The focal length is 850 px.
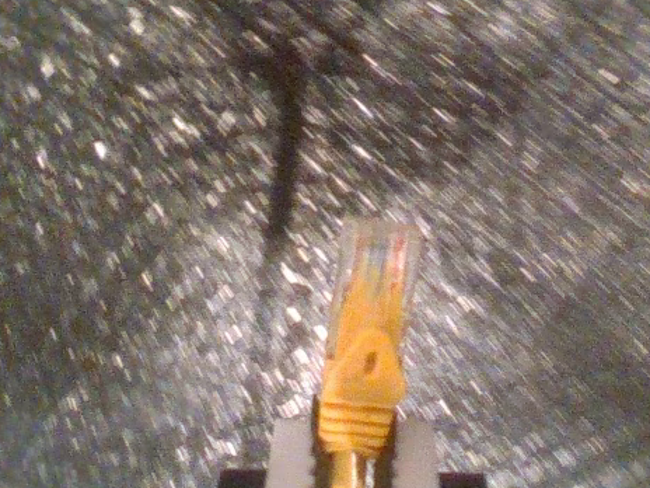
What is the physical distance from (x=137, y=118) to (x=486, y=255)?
91 millimetres

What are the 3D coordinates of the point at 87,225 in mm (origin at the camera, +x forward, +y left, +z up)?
(201, 55, 4)

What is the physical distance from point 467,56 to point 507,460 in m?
0.122

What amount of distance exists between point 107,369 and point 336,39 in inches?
4.00

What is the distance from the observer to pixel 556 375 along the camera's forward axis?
0.773 feet

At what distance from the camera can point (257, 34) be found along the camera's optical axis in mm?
184

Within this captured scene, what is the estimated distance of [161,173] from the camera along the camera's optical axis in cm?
19.7

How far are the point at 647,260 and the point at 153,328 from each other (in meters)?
0.128

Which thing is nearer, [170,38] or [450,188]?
[170,38]

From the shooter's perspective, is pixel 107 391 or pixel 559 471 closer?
pixel 107 391

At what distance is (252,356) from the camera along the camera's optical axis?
0.223 m

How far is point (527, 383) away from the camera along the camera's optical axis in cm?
23.6

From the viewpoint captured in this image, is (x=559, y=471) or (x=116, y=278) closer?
(x=116, y=278)

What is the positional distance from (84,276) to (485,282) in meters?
0.099

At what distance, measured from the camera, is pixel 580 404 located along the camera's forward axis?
0.241 metres

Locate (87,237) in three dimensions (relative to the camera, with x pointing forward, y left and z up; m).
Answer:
(0.203, 0.055, 0.001)

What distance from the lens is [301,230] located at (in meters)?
0.207

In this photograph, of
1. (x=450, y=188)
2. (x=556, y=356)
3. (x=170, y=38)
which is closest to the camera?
(x=170, y=38)

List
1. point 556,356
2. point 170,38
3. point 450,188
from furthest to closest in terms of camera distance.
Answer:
point 556,356 > point 450,188 > point 170,38

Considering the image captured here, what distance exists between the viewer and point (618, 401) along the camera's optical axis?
242 millimetres

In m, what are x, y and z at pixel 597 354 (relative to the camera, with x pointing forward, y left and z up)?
(0.233, -0.075, -0.030)

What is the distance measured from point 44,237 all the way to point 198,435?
6.9cm

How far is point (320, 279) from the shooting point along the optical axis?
0.214 metres
